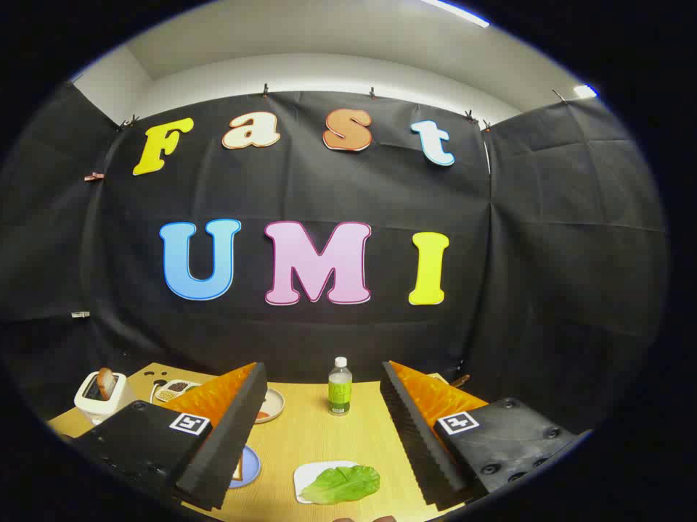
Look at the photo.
- Find the distance between the table at (308, 442) and the camera.
- 392 mm
- Please compare the surface at (462, 415) and the surface at (433, 312) and say which is nearer to the camera.
- the surface at (462, 415)
- Which of the two, the surface at (319, 440) or the surface at (398, 290), is further from the camera?
- the surface at (398, 290)
- Tell me the distance between the surface at (398, 290) and the table at (308, 442).
- 611 mm
- Estimate how far the surface at (433, 312) lies from the surface at (409, 117) in the physical scene.
- 898 mm
- What's the distance from my viewpoint to the surface at (316, 151)?
- 770 mm
